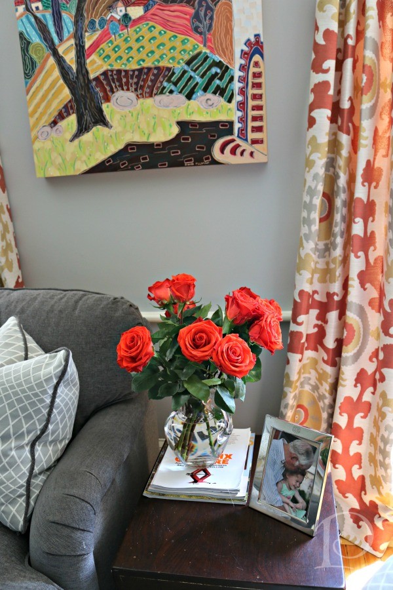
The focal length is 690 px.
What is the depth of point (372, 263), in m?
1.784
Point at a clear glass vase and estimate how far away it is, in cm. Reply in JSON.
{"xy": [198, 432], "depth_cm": 147.5}
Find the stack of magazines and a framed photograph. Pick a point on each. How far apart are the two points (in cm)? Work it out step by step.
Stack of magazines: at (209, 478), depth ~ 151.8 cm
Framed photograph: at (291, 473), depth ~ 143.4 cm
Gap in the image plane ~ 17.3 cm
Depth gap = 151.8 - 143.4 = 8.4 cm
Distance = sqrt(gap in the image plane**2 + depth gap**2) = sqrt(17.3**2 + 8.4**2) = 19.2 cm
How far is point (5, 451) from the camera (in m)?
1.501
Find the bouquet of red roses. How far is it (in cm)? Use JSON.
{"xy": [201, 345], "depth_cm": 134.9}
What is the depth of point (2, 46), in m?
2.015
